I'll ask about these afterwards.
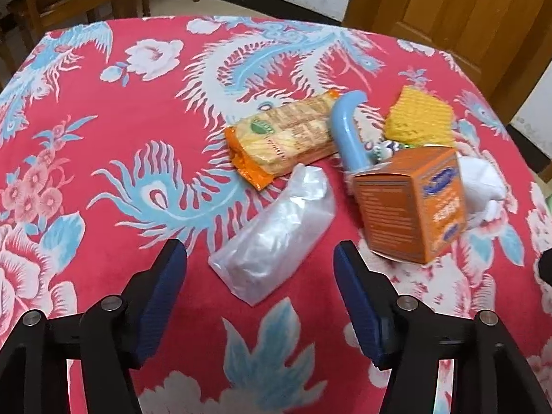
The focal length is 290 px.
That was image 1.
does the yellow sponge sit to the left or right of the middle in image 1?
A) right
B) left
A
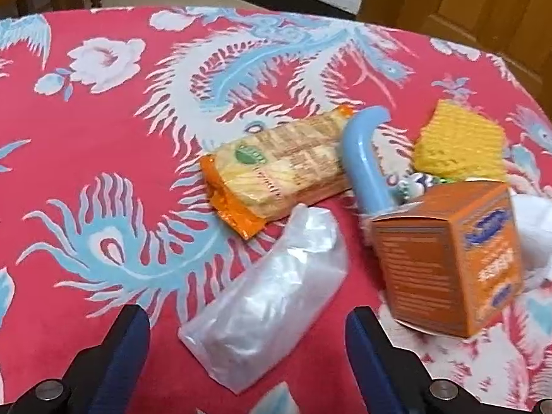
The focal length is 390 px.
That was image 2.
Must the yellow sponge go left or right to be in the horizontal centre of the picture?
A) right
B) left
B
